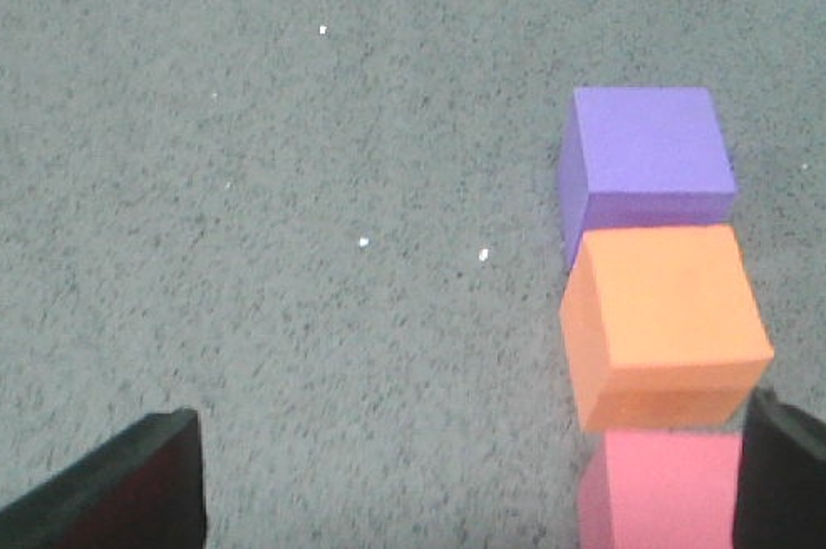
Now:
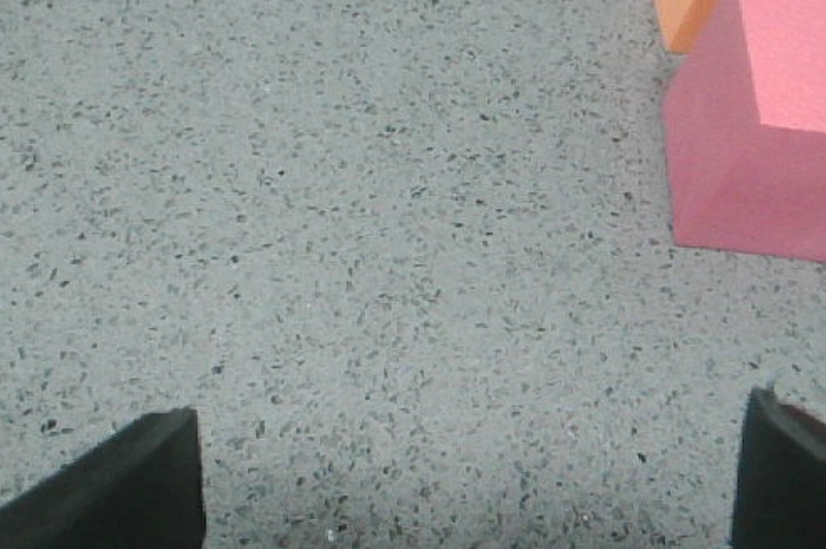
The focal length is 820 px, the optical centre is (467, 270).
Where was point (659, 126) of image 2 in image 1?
[574, 519]
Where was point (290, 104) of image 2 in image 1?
[250, 540]
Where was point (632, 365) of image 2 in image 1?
out of view
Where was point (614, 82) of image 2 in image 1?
[534, 474]
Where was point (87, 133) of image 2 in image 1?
out of view
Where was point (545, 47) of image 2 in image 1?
[472, 443]
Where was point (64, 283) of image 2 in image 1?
out of view
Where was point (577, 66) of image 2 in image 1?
[500, 460]
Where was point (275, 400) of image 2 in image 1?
out of view
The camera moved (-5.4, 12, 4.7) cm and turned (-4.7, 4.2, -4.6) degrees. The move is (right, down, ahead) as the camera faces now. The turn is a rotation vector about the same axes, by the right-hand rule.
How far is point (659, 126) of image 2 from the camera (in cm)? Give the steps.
In image 1: (574, 519)
Lens distortion: small
Without the rotation = (574, 519) rotated by (4.7, -4.2, 4.6) degrees = (495, 451)
Shift in y = 451 - 126 = 325 px
Pixels from centre = 451 - 270 = 181 px
Depth = (focal length · move down - pixels from centre · move ahead) / shift = (820 · 12 - 181 · 4.7) / 325 = (9840 - 850.7) / 325 = 8989.3 / 325 = 27.7 cm
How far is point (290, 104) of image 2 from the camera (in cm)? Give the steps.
In image 1: (250, 540)
Lens distortion: small
Without the rotation = (250, 540) rotated by (4.7, -4.2, 4.6) degrees = (172, 452)
Shift in y = 452 - 104 = 348 px
Pixels from centre = 452 - 270 = 182 px
Depth = (focal length · move down - pixels from centre · move ahead) / shift = (820 · 12 - 182 · 4.7) / 348 = (9840 - 855.4) / 348 = 8984.6 / 348 = 25.8 cm
